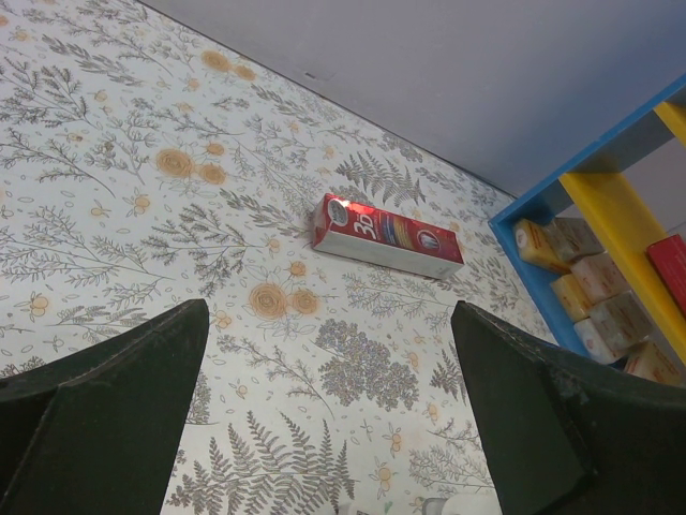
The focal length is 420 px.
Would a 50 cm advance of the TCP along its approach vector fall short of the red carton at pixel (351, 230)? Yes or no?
no
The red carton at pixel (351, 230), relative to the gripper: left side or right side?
right
